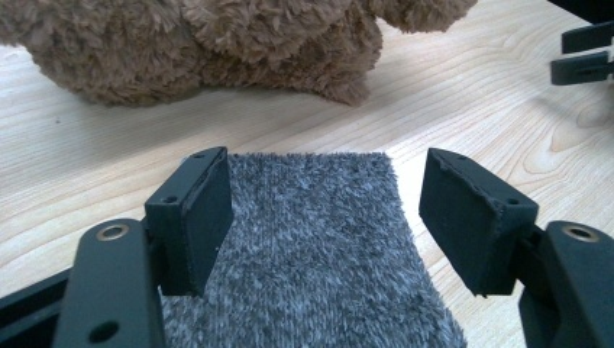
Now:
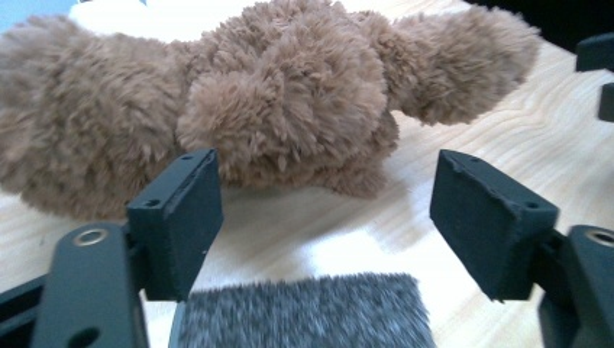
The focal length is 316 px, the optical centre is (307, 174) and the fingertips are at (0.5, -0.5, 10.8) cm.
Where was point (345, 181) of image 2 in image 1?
[332, 86]
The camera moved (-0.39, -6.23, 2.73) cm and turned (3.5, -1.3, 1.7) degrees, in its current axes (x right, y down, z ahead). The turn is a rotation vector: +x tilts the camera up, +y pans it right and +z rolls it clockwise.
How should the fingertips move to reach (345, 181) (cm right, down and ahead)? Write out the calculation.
Same point in image 1: (332, 86)
Lens distortion: small
Without the rotation = (332, 86) rotated by (-3.5, 1.3, -1.7) degrees = (336, 106)
Shift in y = 106 - 181 = -75 px
Pixels from centre = 106 - 174 = -68 px
Depth = (focal length * move down - pixels from centre * move ahead) / shift = (316 * (-6.23) - (-68) * 2.73) / (-75) = (-1968.68 - (-185.64)) / (-75) = -1783.04 / (-75) = 23.8 cm
Right of the camera = (x - centre x) * depth / focal length = (345 - 307) * 23.8 / 316 = 2.9 cm
Down from the camera = (y - centre y) * depth / focal length = (181 - 174) * 23.8 / 316 = 0.5 cm
Offset = (right, down, depth) - fingertips = (2.9, 0.5, 23.8) - (0.5, -0.5, 10.8) = (2.4, 1.0, 13.0) cm
Between the fingers? no
